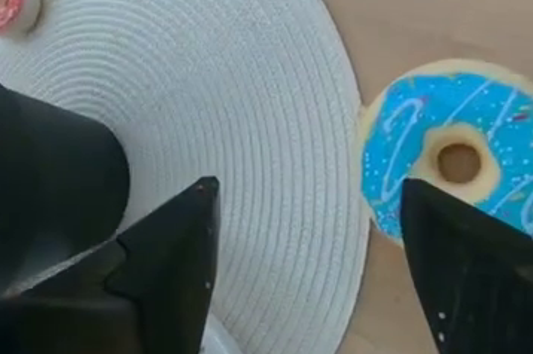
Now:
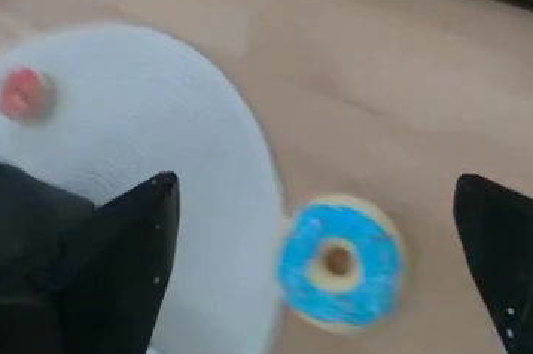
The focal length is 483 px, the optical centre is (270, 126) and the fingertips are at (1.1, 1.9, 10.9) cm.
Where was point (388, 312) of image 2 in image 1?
out of view
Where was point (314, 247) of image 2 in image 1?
[417, 143]
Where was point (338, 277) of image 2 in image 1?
[461, 184]
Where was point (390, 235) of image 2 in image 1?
out of view
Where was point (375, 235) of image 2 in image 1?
[518, 110]
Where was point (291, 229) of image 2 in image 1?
[374, 119]
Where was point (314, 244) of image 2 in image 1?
[417, 138]
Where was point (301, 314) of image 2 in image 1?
[402, 242]
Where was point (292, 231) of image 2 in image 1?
[377, 121]
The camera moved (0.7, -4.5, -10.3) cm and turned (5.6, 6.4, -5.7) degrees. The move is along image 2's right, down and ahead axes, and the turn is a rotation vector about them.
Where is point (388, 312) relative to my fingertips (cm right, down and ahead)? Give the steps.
Match in image 1: out of view, so can't triangulate
Depth by eye ≈ 27.8 cm
Right of the camera = (x - centre x) · depth / focal length = (388 - 270) · 27.8 / 483 = 6.8 cm
Down from the camera = (y - centre y) · depth / focal length = (312 - 126) · 27.8 / 483 = 10.7 cm
Offset = (right, down, depth) - fingertips = (6.8, 10.7, 27.8) - (1.1, 1.9, 10.9) = (5.7, 8.8, 16.9) cm
Between the fingers? no
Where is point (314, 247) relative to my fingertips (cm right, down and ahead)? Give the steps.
Match in image 1: (417, 143)
Lens distortion: small
Without the rotation = (417, 143) rotated by (-5.6, -6.4, 5.7) degrees = (356, 201)
Parallax in y = 201 - 247 = -46 px
Pixels from centre = 201 - 126 = 75 px
Depth = (focal length · move down - pixels from centre · move ahead) / parallax = (483 · (-4.5) - 75 · (-10.3)) / (-46) = (-2173.5 - (-772.5)) / (-46) = -1401 / (-46) = 30.5 cm
Right of the camera = (x - centre x) · depth / focal length = (314 - 270) · 30.5 / 483 = 2.8 cm
Down from the camera = (y - centre y) · depth / focal length = (247 - 126) · 30.5 / 483 = 7.6 cm
Offset = (right, down, depth) - fingertips = (2.8, 7.6, 30.5) - (1.1, 1.9, 10.9) = (1.7, 5.7, 19.6) cm
Between the fingers? no
